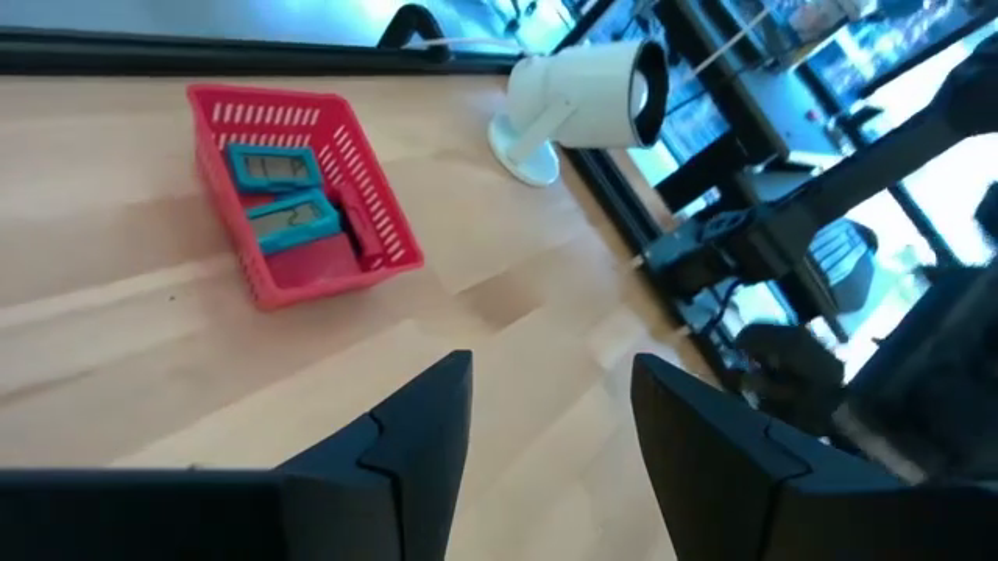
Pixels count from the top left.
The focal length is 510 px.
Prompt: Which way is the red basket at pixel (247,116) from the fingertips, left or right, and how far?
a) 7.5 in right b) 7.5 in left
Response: b

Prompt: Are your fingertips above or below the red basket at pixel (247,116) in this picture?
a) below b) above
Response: a

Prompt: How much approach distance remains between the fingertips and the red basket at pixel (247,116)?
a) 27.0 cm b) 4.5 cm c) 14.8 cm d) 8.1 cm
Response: a

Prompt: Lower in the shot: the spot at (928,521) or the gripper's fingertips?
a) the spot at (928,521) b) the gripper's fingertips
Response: a

